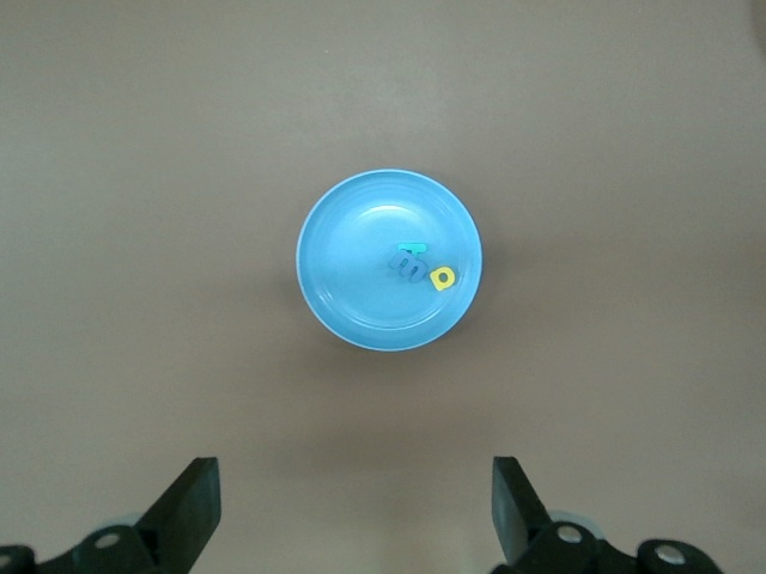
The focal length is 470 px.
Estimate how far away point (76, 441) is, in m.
0.567
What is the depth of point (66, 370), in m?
0.546
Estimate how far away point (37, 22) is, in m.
0.461
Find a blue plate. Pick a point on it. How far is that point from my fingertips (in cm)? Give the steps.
Where the fingertips would meet: at (357, 467), depth ≈ 16.4 cm
Blue plate: at (389, 254), depth ≈ 51.0 cm
Forward = object depth - fingertip depth = 51.0 - 16.4 = 34.6 cm
Right of the fingertips ≈ 1.3 cm
Down from the fingertips ≈ -10.4 cm
Distance = sqrt(forward^2 + right^2 + down^2) = sqrt(34.6^2 + 1.3^2 + (-10.4)^2) = 36.2 cm
